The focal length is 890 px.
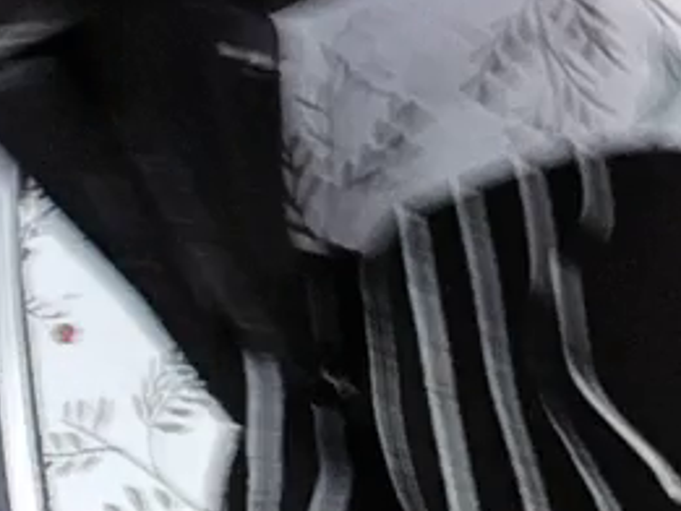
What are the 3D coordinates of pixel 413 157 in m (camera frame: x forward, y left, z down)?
(0.199, -0.016, -0.022)

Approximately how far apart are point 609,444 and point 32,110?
0.11 meters

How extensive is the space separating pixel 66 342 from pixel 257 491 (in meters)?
0.09

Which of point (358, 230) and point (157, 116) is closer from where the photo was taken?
point (157, 116)

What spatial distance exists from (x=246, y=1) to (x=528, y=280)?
0.241 ft

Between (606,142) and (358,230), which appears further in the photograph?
(358,230)

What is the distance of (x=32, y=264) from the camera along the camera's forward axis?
0.24 metres

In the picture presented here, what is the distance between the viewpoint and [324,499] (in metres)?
0.15

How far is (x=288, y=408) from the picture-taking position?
0.524 ft

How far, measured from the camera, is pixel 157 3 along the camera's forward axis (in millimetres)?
133

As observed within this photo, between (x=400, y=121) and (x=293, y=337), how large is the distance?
68 mm

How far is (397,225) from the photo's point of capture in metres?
0.18

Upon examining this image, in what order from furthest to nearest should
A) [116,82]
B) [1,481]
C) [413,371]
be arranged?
1. [1,481]
2. [413,371]
3. [116,82]

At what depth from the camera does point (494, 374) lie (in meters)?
0.16

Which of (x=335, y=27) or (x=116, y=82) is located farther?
(x=335, y=27)

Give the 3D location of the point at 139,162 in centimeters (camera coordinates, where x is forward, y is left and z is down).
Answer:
(14.5, 3.3, -1.5)

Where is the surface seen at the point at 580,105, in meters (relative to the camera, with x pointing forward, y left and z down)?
(0.184, -0.052, -0.032)

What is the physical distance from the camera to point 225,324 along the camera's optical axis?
0.524 feet

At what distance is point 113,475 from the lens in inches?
7.90

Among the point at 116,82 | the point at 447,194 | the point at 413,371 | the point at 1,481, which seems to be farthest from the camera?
the point at 1,481

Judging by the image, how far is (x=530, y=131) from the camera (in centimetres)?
18.7

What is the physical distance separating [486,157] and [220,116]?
2.78 inches

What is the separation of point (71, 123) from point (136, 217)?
0.02 meters
